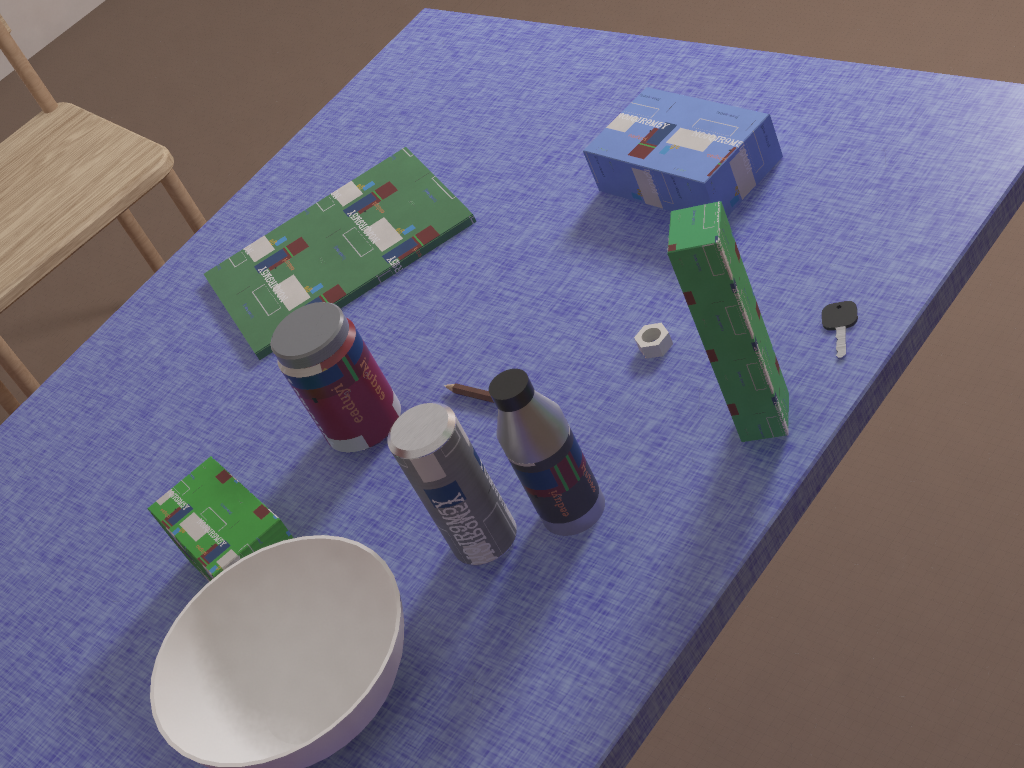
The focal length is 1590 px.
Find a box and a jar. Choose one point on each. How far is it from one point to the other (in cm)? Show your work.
Box: pixel (683, 152), depth ≈ 139.7 cm
Jar: pixel (335, 377), depth ≈ 129.0 cm
Gap across the image ≈ 35.3 cm
Depth gap = 139.7 − 129.0 = 10.7 cm
Straight-line distance = √(gap across the image² + depth gap²) = √(35.3² + 10.7²) = 36.9 cm
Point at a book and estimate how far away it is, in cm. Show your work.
Position in the image: (339, 246)
Opposite edges: (232, 316), (441, 182)
Size in the image = √((441 − 232)² + (316 − 182)²) = 248 px
Real size ≈ 24.4 cm
Distance from the camera = focal length × real size / size in the image = 1590 × 24.4 / 248 = 156.4 cm
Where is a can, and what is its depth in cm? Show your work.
Position in the image: (452, 483)
Opposite edges: (422, 502), (483, 466)
Size in the image = √((483 − 422)² + (502 − 466)²) = 71 px
Real size ≈ 5.2 cm
Distance from the camera = focal length × real size / size in the image = 1590 × 5.2 / 71 = 116.5 cm
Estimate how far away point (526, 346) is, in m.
1.370
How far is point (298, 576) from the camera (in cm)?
121.3
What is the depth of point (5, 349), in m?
2.484
